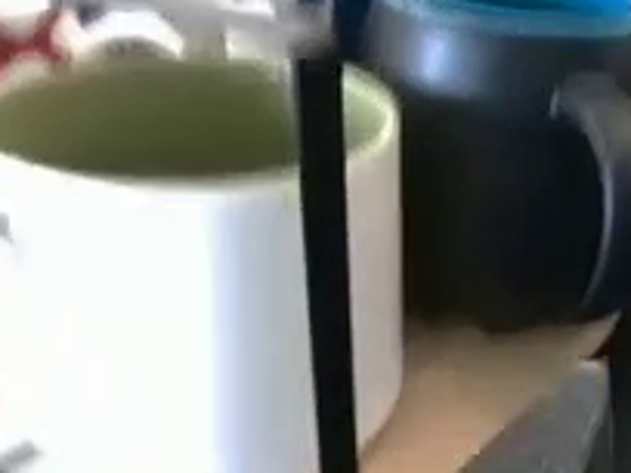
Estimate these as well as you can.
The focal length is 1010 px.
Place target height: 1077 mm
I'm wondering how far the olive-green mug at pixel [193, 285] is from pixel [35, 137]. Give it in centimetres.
7.1 cm
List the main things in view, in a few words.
white mug, dark mug, black vertical bar, tan surface
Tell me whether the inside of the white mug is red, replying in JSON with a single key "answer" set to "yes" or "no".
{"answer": "no"}
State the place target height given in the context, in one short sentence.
The place target height is 1077 mm.
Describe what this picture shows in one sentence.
A blurry close-up shows a white mug with a green inside next to a dark mug with a blue inside, with a thin black vertical bar in front of the white one.
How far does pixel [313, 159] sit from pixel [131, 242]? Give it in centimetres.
6.7 cm
